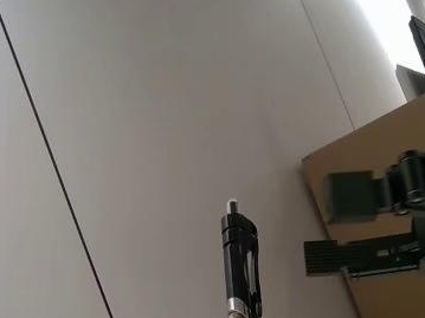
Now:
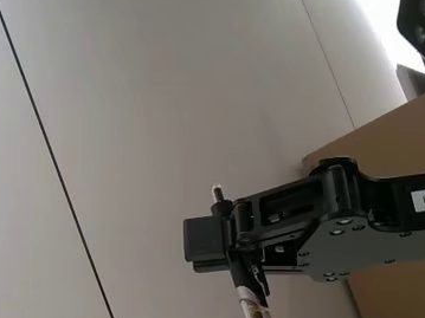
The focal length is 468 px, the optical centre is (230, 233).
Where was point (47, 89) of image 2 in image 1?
[47, 90]
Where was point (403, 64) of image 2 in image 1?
[402, 64]
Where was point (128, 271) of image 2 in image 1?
[128, 273]
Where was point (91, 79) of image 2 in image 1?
[91, 81]
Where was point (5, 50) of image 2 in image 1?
[4, 51]
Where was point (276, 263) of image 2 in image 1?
moved
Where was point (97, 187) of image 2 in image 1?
[97, 189]
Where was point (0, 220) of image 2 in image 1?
[0, 223]
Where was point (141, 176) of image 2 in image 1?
[141, 178]
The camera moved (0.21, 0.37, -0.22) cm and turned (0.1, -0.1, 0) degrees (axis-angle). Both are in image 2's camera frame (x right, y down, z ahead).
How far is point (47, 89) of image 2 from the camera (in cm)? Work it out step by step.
Same point in image 1: (47, 90)
Lens distortion: small
With the camera's turn undone = (47, 90) rotated by (-0.1, 0.1, 0) degrees = (48, 91)
Shift in y = 91 - 89 = 2 px, too small to triangulate
Estimated depth ≈ 60.3 cm
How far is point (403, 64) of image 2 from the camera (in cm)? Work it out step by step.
Same point in image 1: (402, 64)
Lens distortion: small
With the camera's turn undone = (402, 64) rotated by (-0.1, 0.1, 0) degrees = (403, 65)
Shift in y = 65 - 64 = 1 px, too small to triangulate
Estimated depth ≈ 179.5 cm
